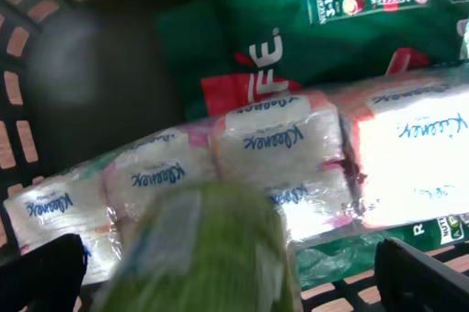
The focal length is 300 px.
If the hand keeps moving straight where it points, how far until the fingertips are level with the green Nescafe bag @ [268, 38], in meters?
0.101 m
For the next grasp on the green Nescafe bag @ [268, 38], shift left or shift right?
right
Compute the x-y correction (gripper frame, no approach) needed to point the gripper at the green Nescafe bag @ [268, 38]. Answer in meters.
0.022 m to the right, 0.054 m up
